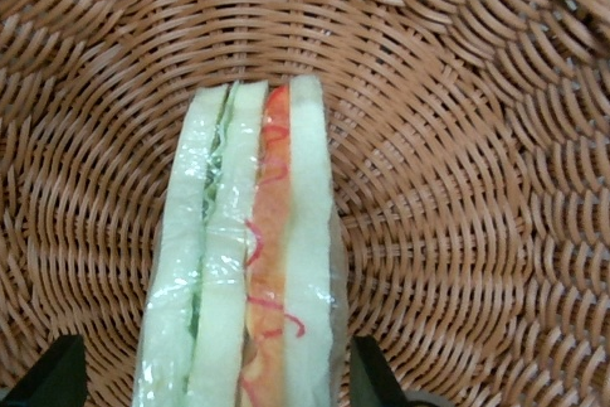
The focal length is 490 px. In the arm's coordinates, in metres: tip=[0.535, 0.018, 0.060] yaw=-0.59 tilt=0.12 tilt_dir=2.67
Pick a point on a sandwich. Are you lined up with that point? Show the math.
Sandwich: pixel (243, 298)
Spot straight below the gripper: (221, 346)
Error right in the picture ≈ 0.011 m
Error up in the picture ≈ 0.029 m
Picture right, in the arm's axes = (cos(yaw), sin(yaw)) = (cos(-0.59), sin(-0.59)) = (0.831, -0.556)
Picture up, in the arm's axes = (-sin(yaw), cos(yaw)) = (0.556, 0.831)
Move = error right · picture right + error up · picture up = 0.011 · (0.831, -0.556) + 0.029 · (0.556, 0.831) = (0.025, 0.018) m
New position = tip + move = (0.535, 0.018) + (0.025, 0.018) = (0.560, 0.036) m
Distance to move = √(0.025² + 0.018²) = 0.031 m
Lined up (within 0.02 m)? 0.031 ≥ 0.02, so no
